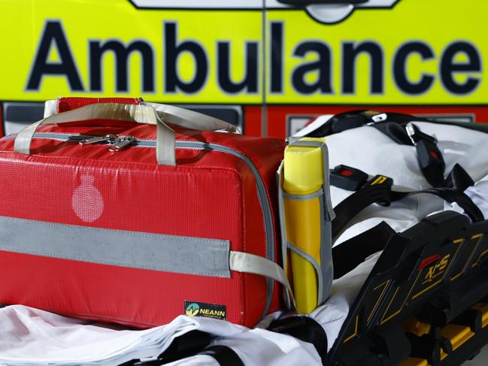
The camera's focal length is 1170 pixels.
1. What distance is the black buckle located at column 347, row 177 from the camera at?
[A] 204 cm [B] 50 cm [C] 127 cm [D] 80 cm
[A] 204 cm
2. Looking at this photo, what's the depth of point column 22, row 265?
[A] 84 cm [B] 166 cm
[B] 166 cm
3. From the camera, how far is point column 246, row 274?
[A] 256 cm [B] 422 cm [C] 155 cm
[C] 155 cm
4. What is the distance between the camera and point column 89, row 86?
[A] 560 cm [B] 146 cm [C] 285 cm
[C] 285 cm
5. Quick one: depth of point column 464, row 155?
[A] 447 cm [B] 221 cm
[B] 221 cm
